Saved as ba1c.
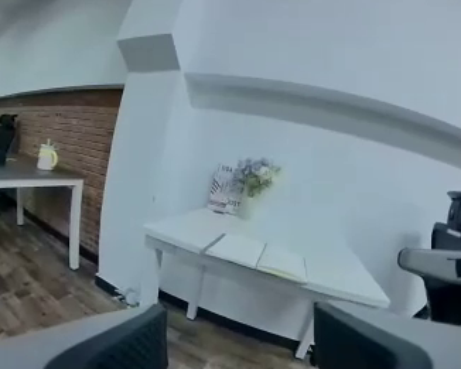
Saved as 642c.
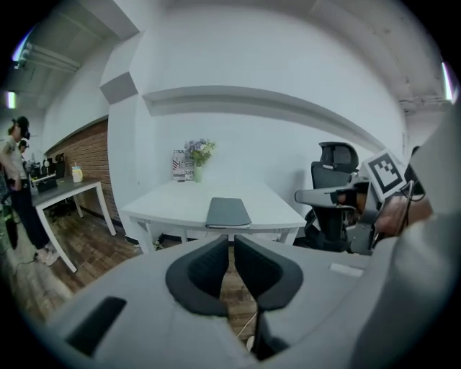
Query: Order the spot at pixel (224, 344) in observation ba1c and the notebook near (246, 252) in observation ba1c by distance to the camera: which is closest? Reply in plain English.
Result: Out of the spot at pixel (224, 344) in observation ba1c and the notebook near (246, 252) in observation ba1c, closest to the camera is the notebook near (246, 252) in observation ba1c.
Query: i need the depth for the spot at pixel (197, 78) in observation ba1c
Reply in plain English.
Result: The estimated depth of the spot at pixel (197, 78) in observation ba1c from the camera is 117.5 centimeters.
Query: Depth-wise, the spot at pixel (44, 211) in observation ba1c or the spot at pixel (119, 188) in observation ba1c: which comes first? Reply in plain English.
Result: Between the spot at pixel (44, 211) in observation ba1c and the spot at pixel (119, 188) in observation ba1c, the one closer to the camera is the spot at pixel (119, 188) in observation ba1c.
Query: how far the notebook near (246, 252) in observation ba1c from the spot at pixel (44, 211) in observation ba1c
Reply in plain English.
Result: distance from the notebook near (246, 252) in observation ba1c to the spot at pixel (44, 211) in observation ba1c is roughly 227.3 centimeters
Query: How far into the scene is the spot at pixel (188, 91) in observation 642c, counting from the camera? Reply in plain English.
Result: In camera coordinates, the spot at pixel (188, 91) in observation 642c has a depth of 65.8 centimeters.
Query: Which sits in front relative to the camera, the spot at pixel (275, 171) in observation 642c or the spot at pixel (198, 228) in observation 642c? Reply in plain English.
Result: The spot at pixel (275, 171) in observation 642c and the spot at pixel (198, 228) in observation 642c differ in depth, and the closer of them is the spot at pixel (198, 228) in observation 642c.
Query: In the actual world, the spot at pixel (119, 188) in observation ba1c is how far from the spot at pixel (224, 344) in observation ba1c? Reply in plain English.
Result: Between the spot at pixel (119, 188) in observation ba1c and the spot at pixel (224, 344) in observation ba1c, the distance is 112.6 centimeters.
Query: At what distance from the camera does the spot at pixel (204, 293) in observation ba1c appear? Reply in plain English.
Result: Along the camera's viewing axis, the spot at pixel (204, 293) in observation ba1c is 125.3 centimeters out.
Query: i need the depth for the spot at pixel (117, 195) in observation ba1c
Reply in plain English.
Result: The distance from the camera to the spot at pixel (117, 195) in observation ba1c is 122.8 centimeters.
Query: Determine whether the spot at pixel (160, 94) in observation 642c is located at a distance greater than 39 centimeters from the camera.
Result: yes
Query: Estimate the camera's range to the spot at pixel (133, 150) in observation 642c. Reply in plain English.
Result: In camera coordinates, the spot at pixel (133, 150) in observation 642c has a depth of 66.9 centimeters.
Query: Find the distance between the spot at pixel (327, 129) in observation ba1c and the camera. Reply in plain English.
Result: Measured from the camera, the spot at pixel (327, 129) in observation ba1c is 106.5 centimeters away.
